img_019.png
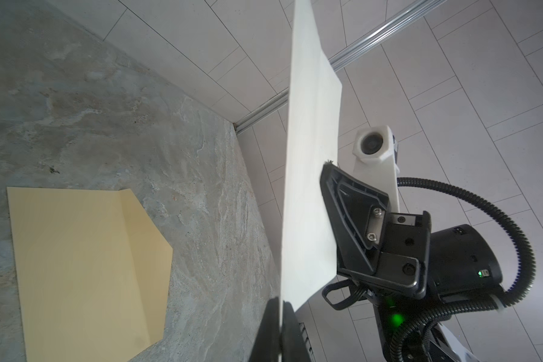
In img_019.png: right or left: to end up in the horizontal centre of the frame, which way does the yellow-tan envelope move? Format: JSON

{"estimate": "right"}

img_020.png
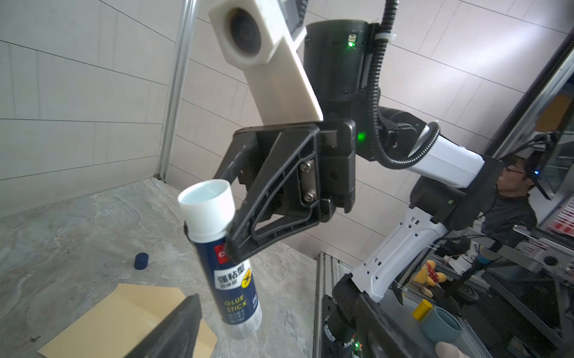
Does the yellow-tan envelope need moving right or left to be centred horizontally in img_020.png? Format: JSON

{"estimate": "right"}

